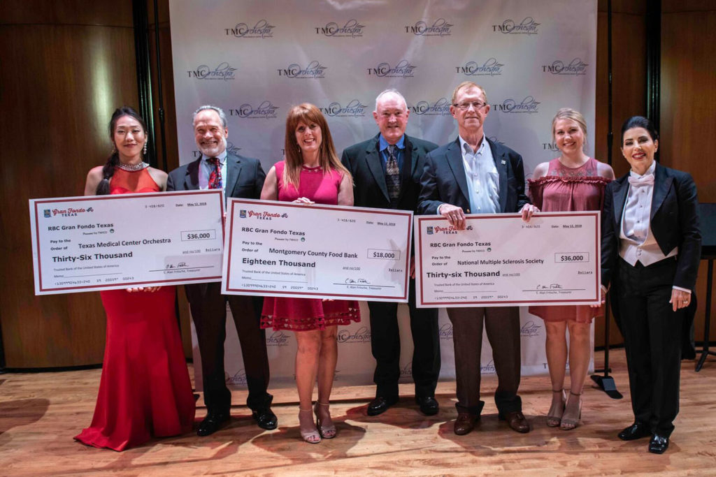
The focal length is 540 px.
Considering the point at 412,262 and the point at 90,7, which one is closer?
the point at 412,262

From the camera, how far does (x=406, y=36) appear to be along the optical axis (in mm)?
3715

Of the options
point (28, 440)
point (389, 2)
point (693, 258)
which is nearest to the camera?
point (693, 258)

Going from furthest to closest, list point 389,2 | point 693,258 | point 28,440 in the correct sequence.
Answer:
1. point 389,2
2. point 28,440
3. point 693,258

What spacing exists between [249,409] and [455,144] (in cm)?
214

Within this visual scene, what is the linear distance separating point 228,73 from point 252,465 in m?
2.51

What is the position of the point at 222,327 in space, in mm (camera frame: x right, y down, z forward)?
(-802, 524, 3162)

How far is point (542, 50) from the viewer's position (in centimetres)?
375

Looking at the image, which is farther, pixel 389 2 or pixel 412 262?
pixel 389 2

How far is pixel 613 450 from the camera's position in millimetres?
2783

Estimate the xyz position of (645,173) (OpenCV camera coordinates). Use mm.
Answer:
(1480, -335, 2758)

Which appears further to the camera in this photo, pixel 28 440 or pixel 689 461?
pixel 28 440

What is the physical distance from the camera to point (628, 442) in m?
2.88

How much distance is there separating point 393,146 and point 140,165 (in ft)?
4.87

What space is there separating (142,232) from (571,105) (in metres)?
2.98

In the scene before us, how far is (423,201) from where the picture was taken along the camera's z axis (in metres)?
2.97

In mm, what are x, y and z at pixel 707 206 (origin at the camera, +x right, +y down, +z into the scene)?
(2637, -243, 4047)

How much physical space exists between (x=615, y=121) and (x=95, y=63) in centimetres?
418

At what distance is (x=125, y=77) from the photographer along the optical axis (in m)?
4.23

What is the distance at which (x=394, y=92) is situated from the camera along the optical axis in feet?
10.8

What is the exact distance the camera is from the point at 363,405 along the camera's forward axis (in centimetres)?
355

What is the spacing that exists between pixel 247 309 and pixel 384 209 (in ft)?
3.36

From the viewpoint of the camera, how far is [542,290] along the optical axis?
2842 millimetres
